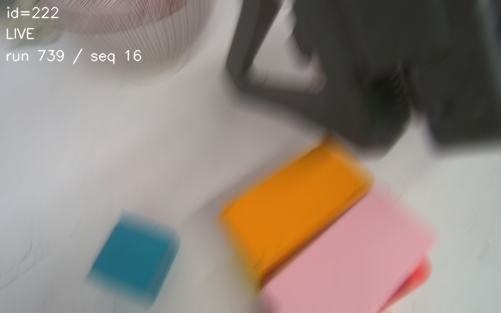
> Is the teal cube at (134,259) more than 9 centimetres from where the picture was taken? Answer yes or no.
Yes.
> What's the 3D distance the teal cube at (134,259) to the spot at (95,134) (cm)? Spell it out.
Ten centimetres.
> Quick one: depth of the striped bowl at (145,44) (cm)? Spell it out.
Nineteen centimetres.
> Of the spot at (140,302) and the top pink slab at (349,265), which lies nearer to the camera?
The top pink slab at (349,265).
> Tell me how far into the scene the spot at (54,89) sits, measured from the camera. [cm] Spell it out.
Twenty-three centimetres.
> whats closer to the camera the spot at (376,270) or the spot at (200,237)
The spot at (376,270).
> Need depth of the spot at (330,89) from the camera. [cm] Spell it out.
Eight centimetres.
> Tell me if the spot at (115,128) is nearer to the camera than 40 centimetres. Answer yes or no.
Yes.
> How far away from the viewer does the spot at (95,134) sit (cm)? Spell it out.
Twenty centimetres.
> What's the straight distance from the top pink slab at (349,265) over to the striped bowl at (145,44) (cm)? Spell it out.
Sixteen centimetres.
